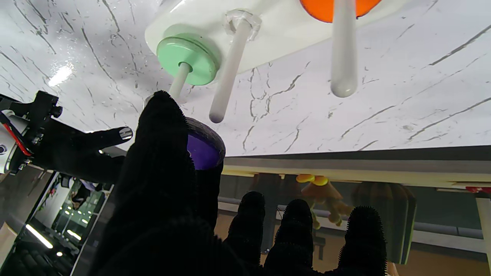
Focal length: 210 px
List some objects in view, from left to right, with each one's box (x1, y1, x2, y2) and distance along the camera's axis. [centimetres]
white peg stand: [145, 0, 409, 123], 16.5 cm
green ring: [157, 33, 219, 85], 19.0 cm
yellow plush toy: [296, 174, 353, 230], 61.7 cm

